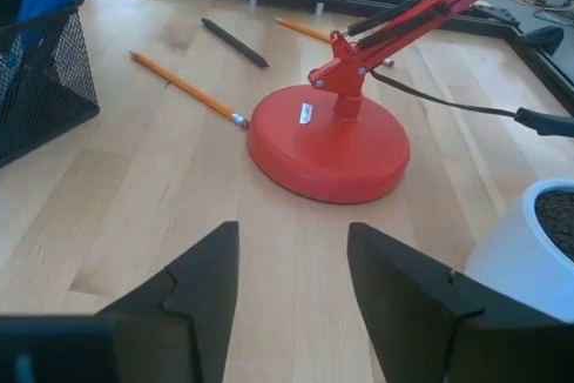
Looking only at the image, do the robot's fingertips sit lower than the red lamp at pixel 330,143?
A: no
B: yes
B: yes
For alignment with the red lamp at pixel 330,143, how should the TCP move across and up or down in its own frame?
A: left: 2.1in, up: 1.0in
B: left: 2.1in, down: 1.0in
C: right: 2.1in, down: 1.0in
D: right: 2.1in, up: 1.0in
C: right: 2.1in, down: 1.0in
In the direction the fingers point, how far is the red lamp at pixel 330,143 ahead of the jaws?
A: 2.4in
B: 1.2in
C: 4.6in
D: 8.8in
D: 8.8in
